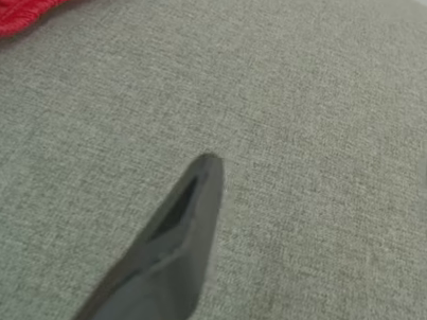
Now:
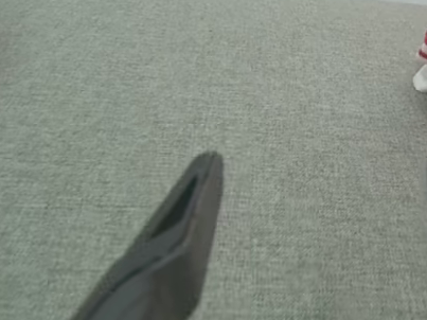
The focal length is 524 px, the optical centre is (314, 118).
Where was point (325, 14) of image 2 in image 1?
[416, 16]
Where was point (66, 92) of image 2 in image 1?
[210, 17]
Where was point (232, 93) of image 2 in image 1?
[342, 59]
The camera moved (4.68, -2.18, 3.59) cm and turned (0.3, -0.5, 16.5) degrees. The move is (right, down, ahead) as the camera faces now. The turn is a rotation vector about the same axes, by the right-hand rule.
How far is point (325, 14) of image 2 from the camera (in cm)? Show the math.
Match in image 1: (416, 16)
Lens distortion: small
Corrected for the turn = (416, 16) rotated by (-0.3, 0.5, -16.5) degrees = (388, -7)
Shift in x = 388 - 325 = 63 px
Pixels from centre = 388 - 314 = 74 px
Depth = (focal length · move right - pixels from centre · move ahead) / shift = (524 · 4.68 - 74 · 3.59) / 63 = (2452.32 - 265.66) / 63 = 2186.66 / 63 = 34.7 cm
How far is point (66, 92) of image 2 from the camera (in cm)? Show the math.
Match in image 1: (210, 17)
Lens distortion: small
Corrected for the turn = (210, 17) rotated by (-0.3, 0.5, -16.5) degrees = (191, 53)
Shift in x = 191 - 66 = 125 px
Pixels from centre = 191 - 314 = -123 px
Depth = (focal length · move right - pixels from centre · move ahead) / shift = (524 · 4.68 - (-123) · 3.59) / 125 = (2452.32 - (-441.57)) / 125 = 2893.89 / 125 = 23.2 cm
